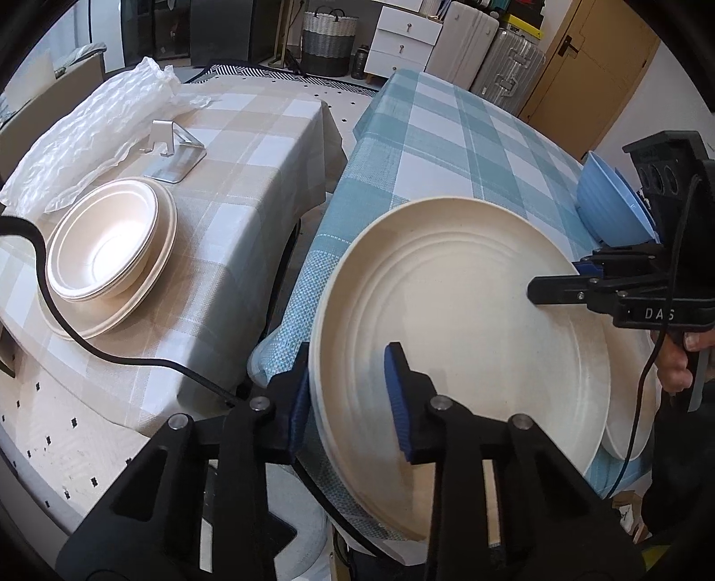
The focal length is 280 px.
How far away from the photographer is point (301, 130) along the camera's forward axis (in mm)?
457

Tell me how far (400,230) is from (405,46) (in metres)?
2.111

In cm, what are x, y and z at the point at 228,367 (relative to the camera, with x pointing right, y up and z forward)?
(-17.4, -12.4, 35.0)

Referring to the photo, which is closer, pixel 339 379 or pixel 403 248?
pixel 339 379

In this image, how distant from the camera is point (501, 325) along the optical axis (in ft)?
0.547

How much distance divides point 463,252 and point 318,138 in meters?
0.495

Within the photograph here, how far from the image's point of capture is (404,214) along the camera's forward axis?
159mm

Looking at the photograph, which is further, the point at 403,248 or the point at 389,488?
the point at 403,248

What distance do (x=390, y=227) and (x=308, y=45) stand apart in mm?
2280

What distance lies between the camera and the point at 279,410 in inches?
2.93

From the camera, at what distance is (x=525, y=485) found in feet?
0.131

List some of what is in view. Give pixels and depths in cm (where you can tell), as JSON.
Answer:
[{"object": "crinkled white plastic wrap", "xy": [85, 134]}, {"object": "folded brushed-metal stand", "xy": [172, 150], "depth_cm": 30.7}, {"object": "large round cream plate", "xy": [465, 313], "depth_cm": 16.5}]

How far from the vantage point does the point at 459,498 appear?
0.131 feet

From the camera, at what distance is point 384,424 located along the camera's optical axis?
11.8cm

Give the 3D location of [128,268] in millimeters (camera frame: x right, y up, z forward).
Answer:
(-203, 10, 190)

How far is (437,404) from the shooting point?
0.238 ft

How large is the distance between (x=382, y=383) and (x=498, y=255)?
0.132 metres

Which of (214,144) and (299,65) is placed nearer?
(214,144)
